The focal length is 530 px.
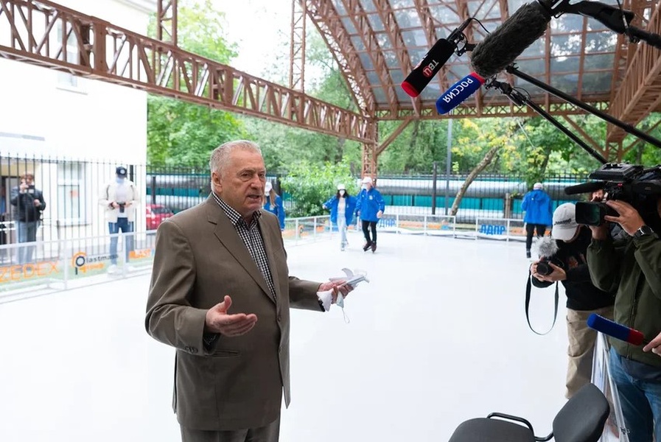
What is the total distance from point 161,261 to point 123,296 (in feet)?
19.9

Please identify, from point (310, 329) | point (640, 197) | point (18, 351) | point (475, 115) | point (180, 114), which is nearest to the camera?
point (640, 197)

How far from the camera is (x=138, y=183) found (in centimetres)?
1556

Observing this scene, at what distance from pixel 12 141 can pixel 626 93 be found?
43.7 ft

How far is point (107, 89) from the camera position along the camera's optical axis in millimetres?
14750

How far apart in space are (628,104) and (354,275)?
1043 centimetres

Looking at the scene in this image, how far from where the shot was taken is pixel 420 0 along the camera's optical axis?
46.0ft

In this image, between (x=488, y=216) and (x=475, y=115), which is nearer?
(x=475, y=115)

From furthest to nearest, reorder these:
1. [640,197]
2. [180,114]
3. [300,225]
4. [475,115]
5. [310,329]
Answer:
[180,114], [475,115], [300,225], [310,329], [640,197]

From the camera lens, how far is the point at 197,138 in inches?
1025

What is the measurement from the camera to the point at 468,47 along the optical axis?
2.16m

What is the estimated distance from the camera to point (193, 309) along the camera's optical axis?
5.65 ft

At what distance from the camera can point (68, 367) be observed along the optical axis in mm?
4598

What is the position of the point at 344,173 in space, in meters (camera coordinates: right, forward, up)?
(0.52, 19.80, 1.78)

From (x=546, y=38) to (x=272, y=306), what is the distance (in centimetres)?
1420

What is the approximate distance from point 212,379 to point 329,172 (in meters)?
16.8

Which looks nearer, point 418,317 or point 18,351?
point 18,351

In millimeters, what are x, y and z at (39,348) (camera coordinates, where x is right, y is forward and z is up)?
(-2805, 5090, -1225)

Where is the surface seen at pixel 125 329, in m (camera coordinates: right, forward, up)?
(-2.24, 5.77, -1.19)

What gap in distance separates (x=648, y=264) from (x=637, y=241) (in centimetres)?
10

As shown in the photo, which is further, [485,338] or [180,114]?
[180,114]

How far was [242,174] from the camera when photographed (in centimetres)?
202

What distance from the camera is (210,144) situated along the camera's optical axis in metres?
26.4
